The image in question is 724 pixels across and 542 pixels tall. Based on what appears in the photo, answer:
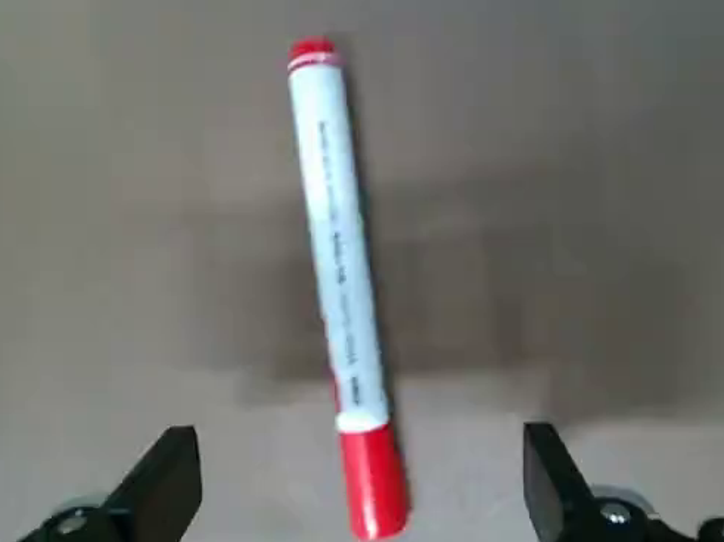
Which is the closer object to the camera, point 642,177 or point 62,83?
point 642,177

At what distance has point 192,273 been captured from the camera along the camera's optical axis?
0.184 meters

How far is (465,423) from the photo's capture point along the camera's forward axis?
161 millimetres

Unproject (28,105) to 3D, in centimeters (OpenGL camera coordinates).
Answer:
(-11.5, 5.8, -20.1)

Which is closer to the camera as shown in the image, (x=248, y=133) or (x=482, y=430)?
(x=482, y=430)

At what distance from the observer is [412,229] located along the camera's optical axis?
16.6 centimetres

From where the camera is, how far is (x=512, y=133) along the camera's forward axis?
15.8 cm

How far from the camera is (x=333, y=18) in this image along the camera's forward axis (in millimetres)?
173

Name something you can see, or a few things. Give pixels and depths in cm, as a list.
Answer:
- red cap (372, 485): 15.8 cm

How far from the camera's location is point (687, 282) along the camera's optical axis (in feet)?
0.480

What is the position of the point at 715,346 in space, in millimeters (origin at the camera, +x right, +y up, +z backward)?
(93, -20, -145)

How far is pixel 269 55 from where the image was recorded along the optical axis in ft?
0.584

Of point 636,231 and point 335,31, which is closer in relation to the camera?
point 636,231

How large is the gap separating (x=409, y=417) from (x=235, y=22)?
13.4 cm

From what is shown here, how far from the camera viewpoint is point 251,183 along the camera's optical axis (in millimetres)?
179

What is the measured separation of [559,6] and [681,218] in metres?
0.068

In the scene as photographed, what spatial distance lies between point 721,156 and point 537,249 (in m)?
0.054

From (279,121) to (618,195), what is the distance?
10.2 cm
